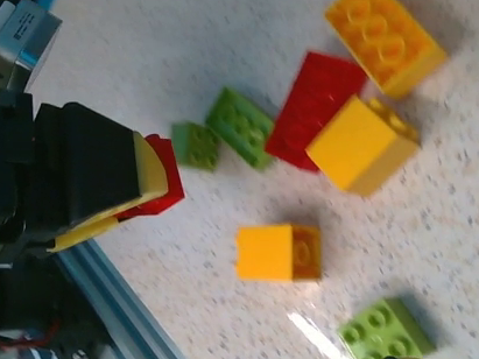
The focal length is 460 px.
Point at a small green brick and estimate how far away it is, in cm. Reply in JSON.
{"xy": [195, 142], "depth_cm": 31.8}
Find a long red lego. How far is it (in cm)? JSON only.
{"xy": [326, 81], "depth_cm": 25.4}
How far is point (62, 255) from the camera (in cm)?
48.7
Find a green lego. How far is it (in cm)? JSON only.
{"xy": [236, 118], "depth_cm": 31.2}
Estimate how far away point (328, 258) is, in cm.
26.6
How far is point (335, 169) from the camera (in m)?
0.234
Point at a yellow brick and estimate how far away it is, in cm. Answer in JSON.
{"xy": [365, 142], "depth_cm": 22.4}
